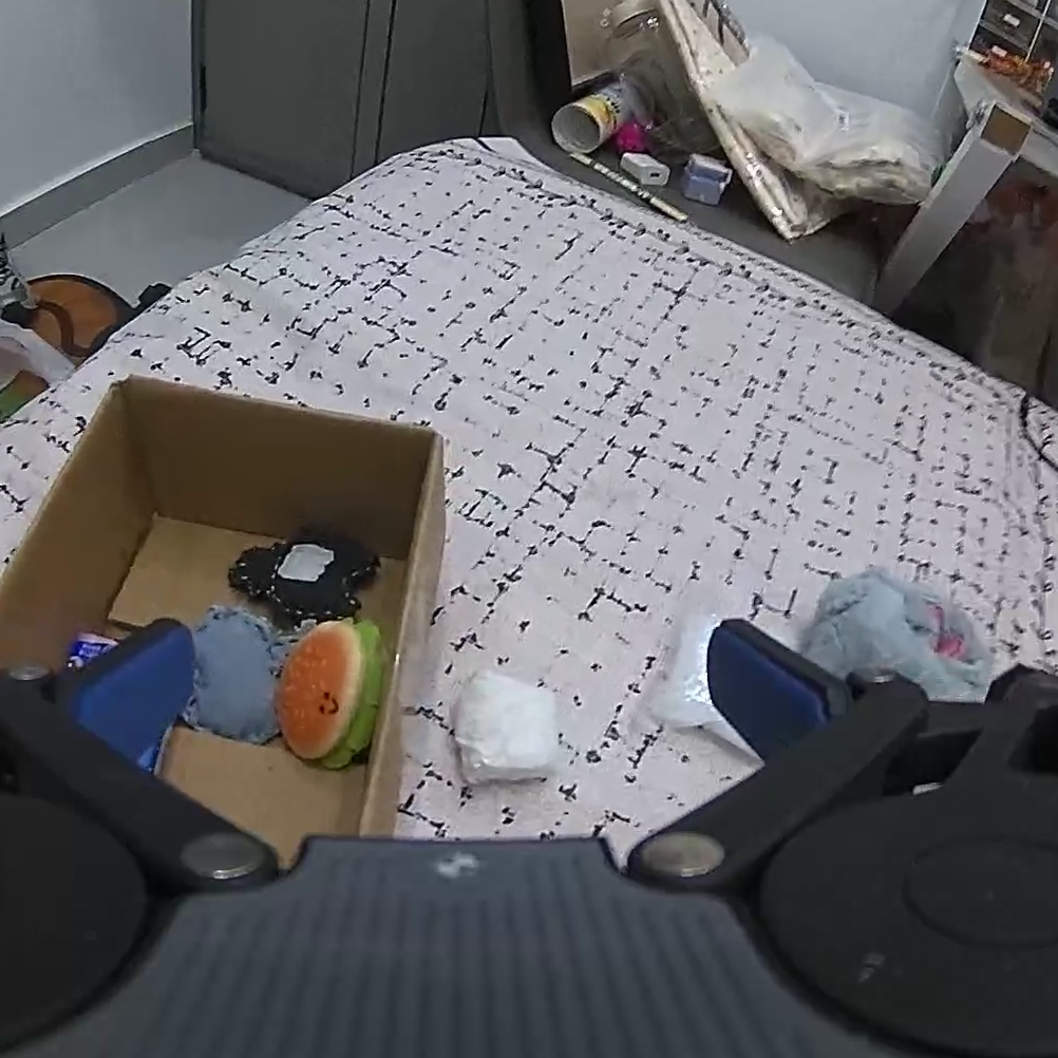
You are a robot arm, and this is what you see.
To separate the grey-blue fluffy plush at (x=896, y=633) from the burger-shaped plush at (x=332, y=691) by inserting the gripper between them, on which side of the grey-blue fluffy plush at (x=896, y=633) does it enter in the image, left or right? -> Left
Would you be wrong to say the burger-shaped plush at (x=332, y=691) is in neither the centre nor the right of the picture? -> No
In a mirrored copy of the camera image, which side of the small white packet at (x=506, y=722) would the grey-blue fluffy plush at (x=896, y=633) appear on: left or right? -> Left
